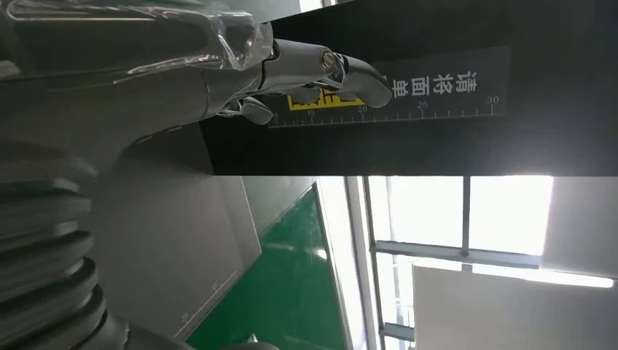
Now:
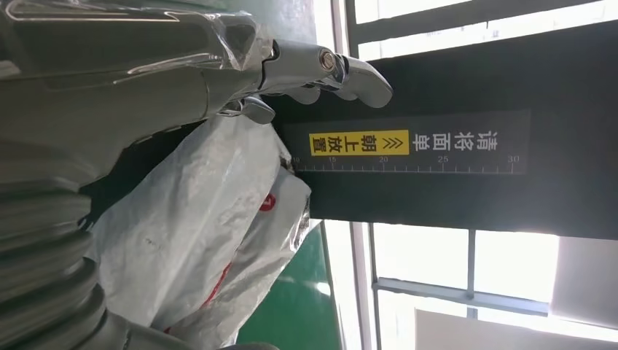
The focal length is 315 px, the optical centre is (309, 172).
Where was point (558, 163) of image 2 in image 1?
[538, 100]
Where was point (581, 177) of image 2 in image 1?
[561, 113]
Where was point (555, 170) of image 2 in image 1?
[535, 108]
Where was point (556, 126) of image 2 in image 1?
[536, 61]
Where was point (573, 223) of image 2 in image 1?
[553, 161]
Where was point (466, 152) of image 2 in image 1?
[445, 95]
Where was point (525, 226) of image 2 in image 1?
[506, 168]
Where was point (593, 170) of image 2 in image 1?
[573, 105]
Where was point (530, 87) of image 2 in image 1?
[510, 21]
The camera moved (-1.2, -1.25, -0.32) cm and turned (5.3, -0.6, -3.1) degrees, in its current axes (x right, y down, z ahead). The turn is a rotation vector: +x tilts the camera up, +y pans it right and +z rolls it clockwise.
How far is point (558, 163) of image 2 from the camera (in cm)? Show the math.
Same point in image 1: (538, 100)
Lens distortion: small
Corrected for the turn = (538, 100) rotated by (-5.3, 0.6, 3.1) degrees = (542, 142)
Shift in y = 142 - 163 = -21 px
Pixels from centre = 142 - 172 = -30 px
Depth = (focal length × move down - pixels from centre × move ahead) / shift = (315 × (-1.25) - (-30) × (-0.32)) / (-21) = (-393.75 - 9.6) / (-21) = -403.35 / (-21) = 19.2 cm
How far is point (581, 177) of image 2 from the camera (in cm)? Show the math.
Same point in image 1: (561, 113)
Lens distortion: small
Corrected for the turn = (561, 113) rotated by (-5.3, 0.6, 3.1) degrees = (566, 156)
Shift in y = 156 - 177 = -21 px
Pixels from centre = 156 - 172 = -16 px
Depth = (focal length × move down - pixels from centre × move ahead) / shift = (315 × (-1.25) - (-16) × (-0.32)) / (-21) = (-393.75 - 5.12) / (-21) = -398.87 / (-21) = 19.0 cm
